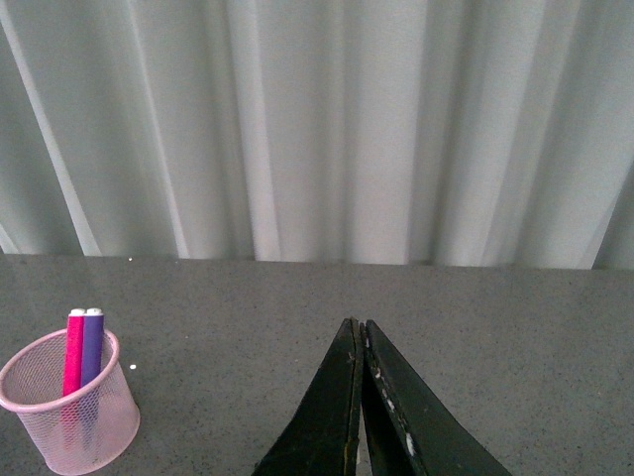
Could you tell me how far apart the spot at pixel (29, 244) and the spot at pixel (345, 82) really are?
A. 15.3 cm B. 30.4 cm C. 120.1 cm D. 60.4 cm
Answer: D
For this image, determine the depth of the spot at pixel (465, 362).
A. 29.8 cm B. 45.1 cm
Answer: B
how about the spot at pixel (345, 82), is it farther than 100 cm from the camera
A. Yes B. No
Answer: B
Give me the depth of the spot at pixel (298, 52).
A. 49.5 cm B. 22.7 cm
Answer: A
